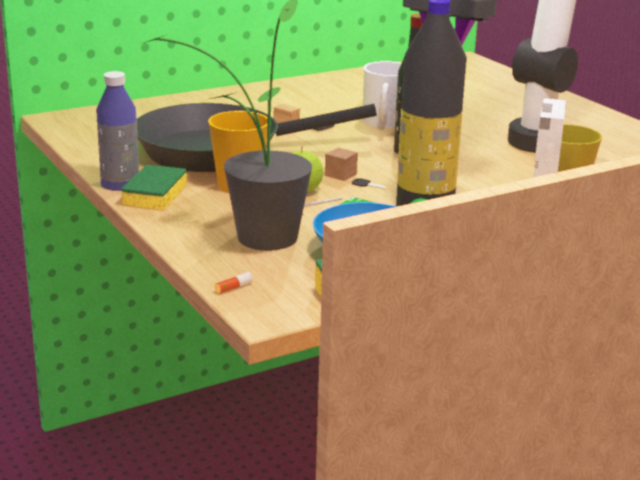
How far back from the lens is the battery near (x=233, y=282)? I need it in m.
Approx. 1.41 meters.
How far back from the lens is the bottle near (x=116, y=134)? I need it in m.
Approx. 1.66 meters.
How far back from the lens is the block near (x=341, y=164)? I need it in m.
Approx. 1.75 meters.
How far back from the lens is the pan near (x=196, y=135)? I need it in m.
Approx. 1.92 meters.
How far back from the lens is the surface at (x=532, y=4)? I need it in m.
Approx. 5.86 meters.
